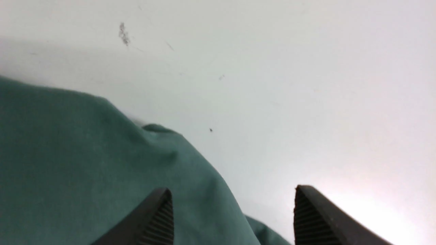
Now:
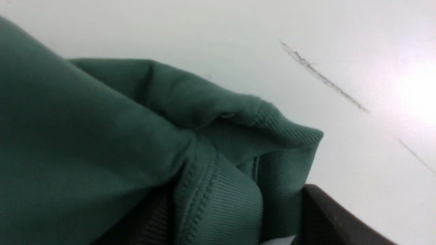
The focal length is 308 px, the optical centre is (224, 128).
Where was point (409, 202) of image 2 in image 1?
out of view
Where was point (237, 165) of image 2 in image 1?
out of view
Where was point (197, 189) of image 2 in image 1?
out of view
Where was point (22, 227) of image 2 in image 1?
out of view
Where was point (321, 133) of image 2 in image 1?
out of view
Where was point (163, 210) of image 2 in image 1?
on the gripper
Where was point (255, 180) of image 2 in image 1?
out of view
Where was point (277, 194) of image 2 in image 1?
out of view
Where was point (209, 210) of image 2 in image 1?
out of view
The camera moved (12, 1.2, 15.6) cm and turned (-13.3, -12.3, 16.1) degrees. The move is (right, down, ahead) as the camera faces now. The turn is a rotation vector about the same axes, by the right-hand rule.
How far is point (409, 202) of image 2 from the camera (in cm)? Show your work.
In image 1: out of view, so can't triangulate
Estimated depth ≈ 14.7 cm
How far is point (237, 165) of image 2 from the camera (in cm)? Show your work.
In image 1: out of view, so can't triangulate
Estimated depth ≈ 11.6 cm
